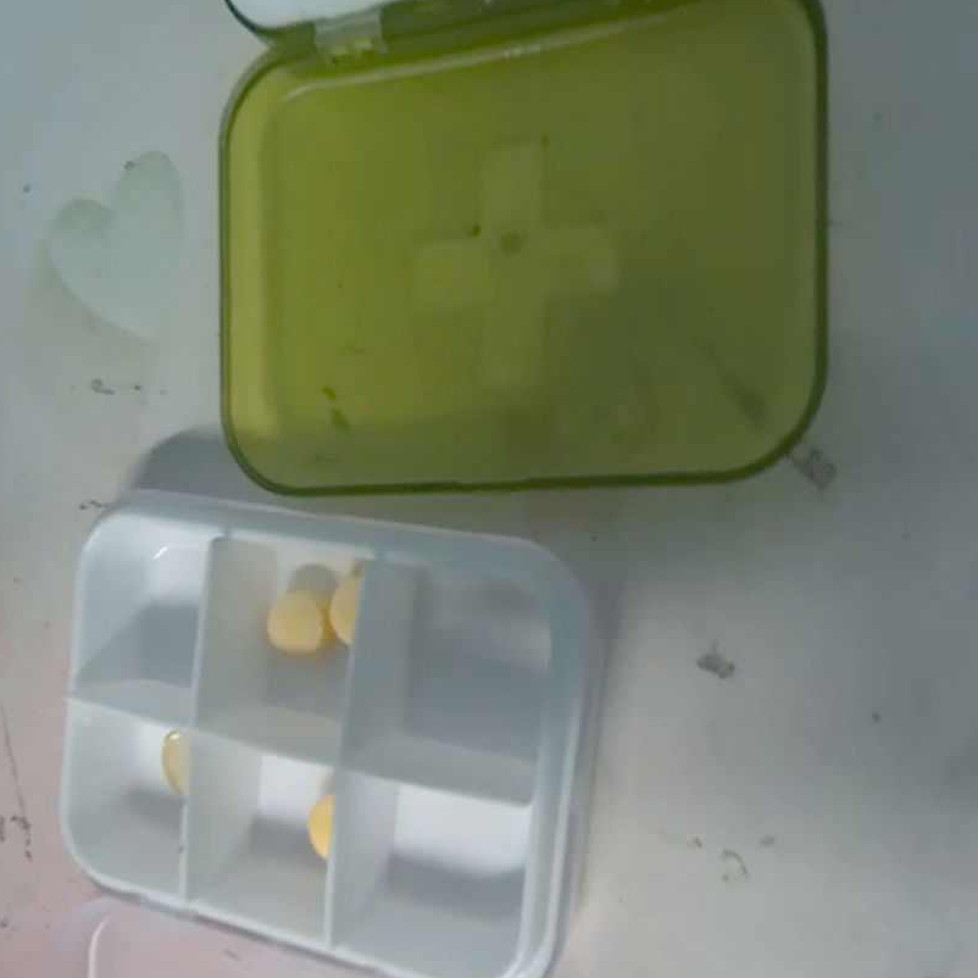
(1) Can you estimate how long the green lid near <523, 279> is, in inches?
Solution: Around 4.2in.
